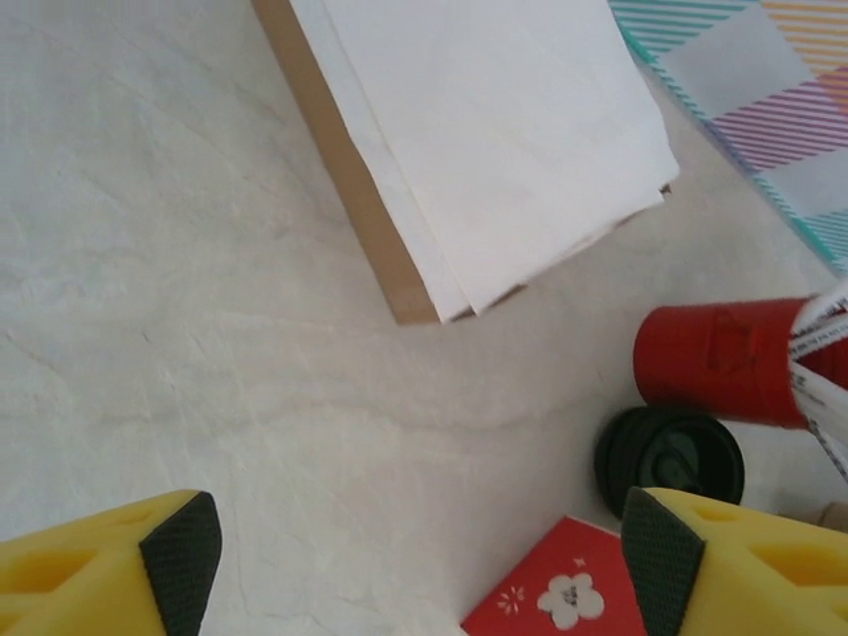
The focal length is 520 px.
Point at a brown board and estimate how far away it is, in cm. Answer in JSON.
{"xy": [347, 172], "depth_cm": 27.4}
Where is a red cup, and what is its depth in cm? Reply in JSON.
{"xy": [724, 359], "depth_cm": 34.7}
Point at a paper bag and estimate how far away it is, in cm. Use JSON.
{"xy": [563, 603], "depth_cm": 30.2}
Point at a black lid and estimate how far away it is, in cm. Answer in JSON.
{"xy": [669, 459], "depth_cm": 36.9}
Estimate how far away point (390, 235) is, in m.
0.262
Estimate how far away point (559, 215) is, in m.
0.304
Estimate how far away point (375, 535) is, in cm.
30.6
